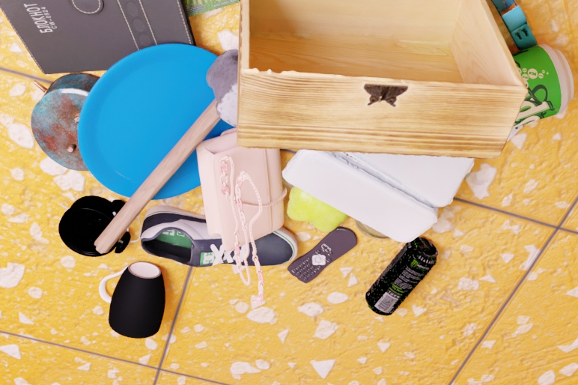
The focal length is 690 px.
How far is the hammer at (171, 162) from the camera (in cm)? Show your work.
Edge pixels: (236, 49), (102, 254)
Real size across the view ≈ 31.2 cm
Size in the image = √((236 − 102)² + (254 − 49)²) = 245 px
Depth = focal length × real size / size in the image = 690 × 31.2 / 245 = 87.9 cm
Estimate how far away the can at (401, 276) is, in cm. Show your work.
Edge pixels: (430, 241), (372, 311)
Real size across the view ≈ 13.8 cm
Size in the image = √((430 − 372)² + (311 − 241)²) = 91 px
Depth = focal length × real size / size in the image = 690 × 13.8 / 91 = 104.6 cm
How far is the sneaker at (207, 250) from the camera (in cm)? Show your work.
Edge pixels: (141, 228), (293, 258)
Real size across the view ≈ 23.0 cm
Size in the image = √((293 − 141)² + (258 − 228)²) = 155 px
Depth = focal length × real size / size in the image = 690 × 23.0 / 155 = 102.4 cm
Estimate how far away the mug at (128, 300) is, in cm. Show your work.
Edge pixels: (134, 262), (134, 338)
Real size across the view ≈ 12.0 cm
Size in the image = 338 − 262 = 76 px
Depth = focal length × real size / size in the image = 690 × 12.0 / 76 = 108.9 cm
